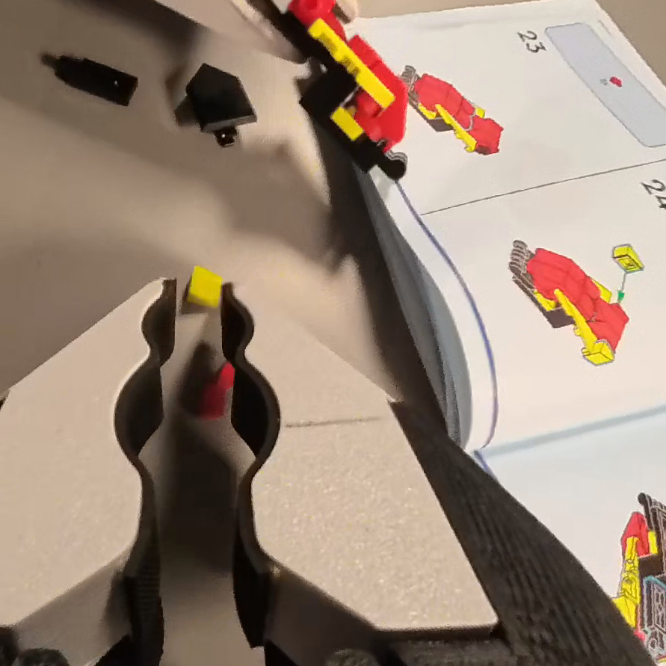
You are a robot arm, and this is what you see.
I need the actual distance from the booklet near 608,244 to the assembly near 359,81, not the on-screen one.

7.5 cm.

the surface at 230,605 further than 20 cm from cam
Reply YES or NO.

NO.

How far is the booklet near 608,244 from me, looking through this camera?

16.9 cm.

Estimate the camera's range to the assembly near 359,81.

14.2 cm.

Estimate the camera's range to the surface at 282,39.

14.6 cm.

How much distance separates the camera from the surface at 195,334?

15.0 cm.

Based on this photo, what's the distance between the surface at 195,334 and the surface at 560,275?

9.0 cm.

